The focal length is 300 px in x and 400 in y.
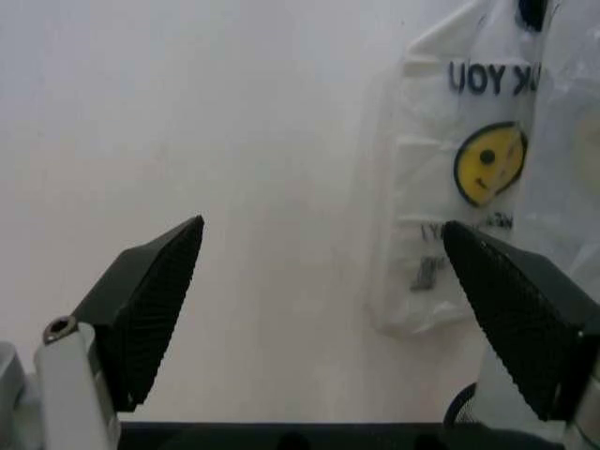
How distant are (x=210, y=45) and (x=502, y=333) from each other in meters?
0.399

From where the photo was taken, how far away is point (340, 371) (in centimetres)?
51.9

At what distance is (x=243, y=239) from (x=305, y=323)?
0.472ft

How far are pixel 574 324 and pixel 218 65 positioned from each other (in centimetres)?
40.7

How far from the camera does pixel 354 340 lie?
0.502 metres

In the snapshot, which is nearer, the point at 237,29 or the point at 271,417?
the point at 237,29

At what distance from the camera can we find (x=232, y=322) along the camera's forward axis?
0.493 m

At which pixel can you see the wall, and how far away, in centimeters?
[281, 141], 42.2 centimeters

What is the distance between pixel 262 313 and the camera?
49.0cm

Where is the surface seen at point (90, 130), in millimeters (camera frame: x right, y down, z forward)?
(-284, -101, 418)

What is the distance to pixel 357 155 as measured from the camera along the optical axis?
427 millimetres

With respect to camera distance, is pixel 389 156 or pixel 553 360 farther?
pixel 389 156

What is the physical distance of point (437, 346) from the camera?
0.504m

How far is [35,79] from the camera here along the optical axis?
401 millimetres

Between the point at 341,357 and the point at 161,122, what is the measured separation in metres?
0.386

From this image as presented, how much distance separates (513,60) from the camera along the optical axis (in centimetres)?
37.0

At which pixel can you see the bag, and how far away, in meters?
(480, 178), 0.402 meters

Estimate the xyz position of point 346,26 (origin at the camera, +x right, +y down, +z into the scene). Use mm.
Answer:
(63, -192, 387)

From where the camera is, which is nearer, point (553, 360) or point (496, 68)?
point (553, 360)
